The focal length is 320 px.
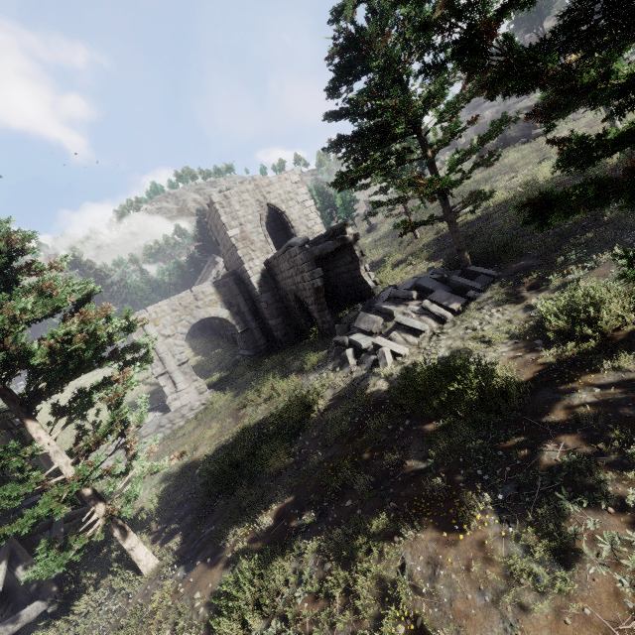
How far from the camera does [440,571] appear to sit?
13.1 feet

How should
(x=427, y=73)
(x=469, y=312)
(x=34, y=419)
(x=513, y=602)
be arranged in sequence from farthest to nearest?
1. (x=469, y=312)
2. (x=34, y=419)
3. (x=427, y=73)
4. (x=513, y=602)

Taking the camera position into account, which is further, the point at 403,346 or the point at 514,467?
the point at 403,346

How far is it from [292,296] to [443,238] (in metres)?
9.53

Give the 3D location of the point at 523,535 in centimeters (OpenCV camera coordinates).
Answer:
(251, 265, 387)

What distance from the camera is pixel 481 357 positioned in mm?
7316

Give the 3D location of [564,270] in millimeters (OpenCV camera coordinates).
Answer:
(6625, -1266, 8531)

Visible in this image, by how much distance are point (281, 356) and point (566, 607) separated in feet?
52.2

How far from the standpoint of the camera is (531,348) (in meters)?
6.80

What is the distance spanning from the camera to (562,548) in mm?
3576

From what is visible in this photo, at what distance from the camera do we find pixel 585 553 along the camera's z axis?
344 cm

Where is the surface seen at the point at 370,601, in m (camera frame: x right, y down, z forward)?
(0.70, 3.74, 4.17)

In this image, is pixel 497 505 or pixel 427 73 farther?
pixel 497 505

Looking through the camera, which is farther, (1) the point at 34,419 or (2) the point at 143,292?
(2) the point at 143,292

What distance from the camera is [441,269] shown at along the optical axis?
1375cm

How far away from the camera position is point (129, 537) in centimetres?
777

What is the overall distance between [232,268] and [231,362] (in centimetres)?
754

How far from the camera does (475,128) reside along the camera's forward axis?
192 ft

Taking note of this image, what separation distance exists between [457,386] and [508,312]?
3580 millimetres

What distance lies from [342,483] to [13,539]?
30.9 feet

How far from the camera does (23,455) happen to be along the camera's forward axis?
21.6 feet

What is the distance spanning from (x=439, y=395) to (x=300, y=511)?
3702 millimetres

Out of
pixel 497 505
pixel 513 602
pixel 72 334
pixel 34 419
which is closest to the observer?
pixel 513 602
